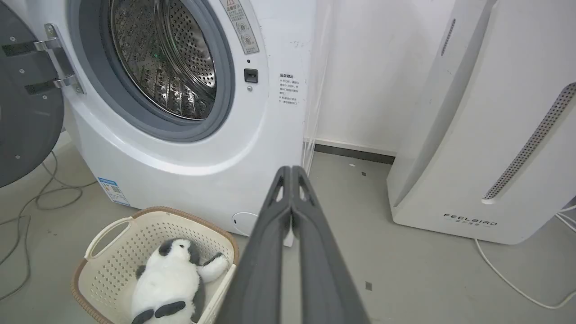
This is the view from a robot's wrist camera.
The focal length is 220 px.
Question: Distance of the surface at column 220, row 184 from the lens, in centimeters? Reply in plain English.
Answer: Close to 52.0 centimeters.

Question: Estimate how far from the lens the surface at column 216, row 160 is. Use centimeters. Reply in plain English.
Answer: Depth: 50.1 centimeters.

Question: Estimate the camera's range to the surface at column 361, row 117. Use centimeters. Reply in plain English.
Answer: Its depth is about 87.8 centimeters.

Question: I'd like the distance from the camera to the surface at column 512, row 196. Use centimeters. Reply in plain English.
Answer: Approximately 52.2 centimeters.

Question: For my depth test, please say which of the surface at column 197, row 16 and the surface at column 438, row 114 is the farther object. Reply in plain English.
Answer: The farther one is the surface at column 438, row 114.

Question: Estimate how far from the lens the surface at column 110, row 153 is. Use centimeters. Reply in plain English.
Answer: Estimated at 55.9 centimeters.

